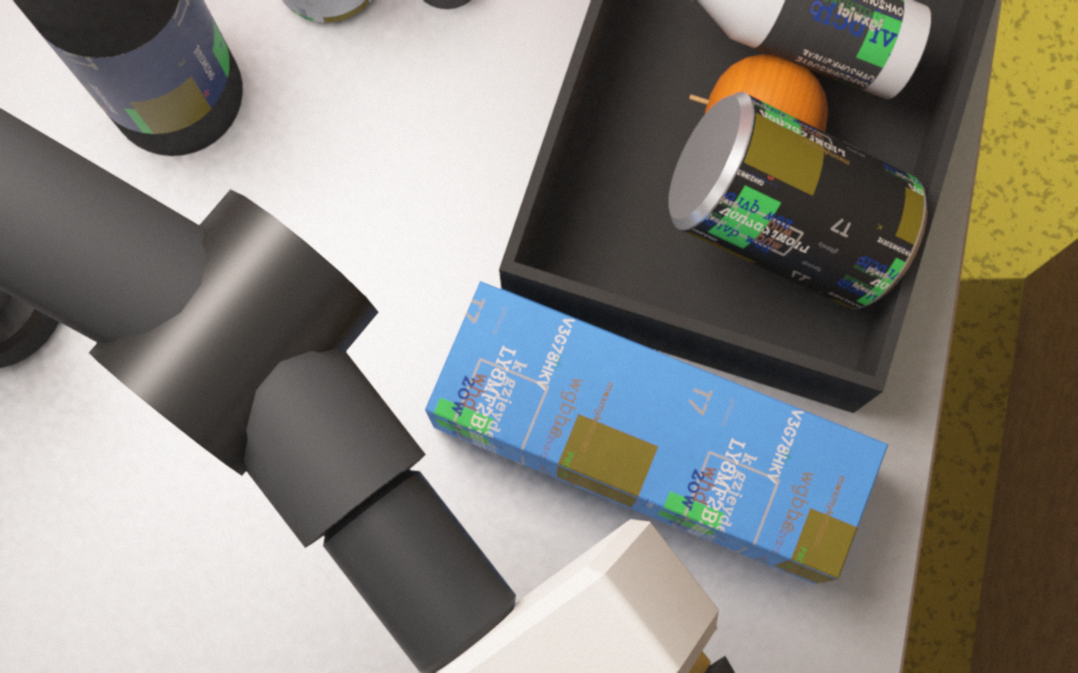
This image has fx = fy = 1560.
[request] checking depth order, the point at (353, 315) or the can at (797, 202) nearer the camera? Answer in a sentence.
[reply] Depth-wise, of the point at (353, 315) and the can at (797, 202), the nearer is the point at (353, 315).
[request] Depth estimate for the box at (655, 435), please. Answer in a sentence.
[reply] The distance from the camera to the box at (655, 435) is 773 mm.
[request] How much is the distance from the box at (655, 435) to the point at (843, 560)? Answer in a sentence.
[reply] The segment joining the box at (655, 435) and the point at (843, 560) has a length of 109 mm.
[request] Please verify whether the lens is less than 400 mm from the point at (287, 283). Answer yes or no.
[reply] no
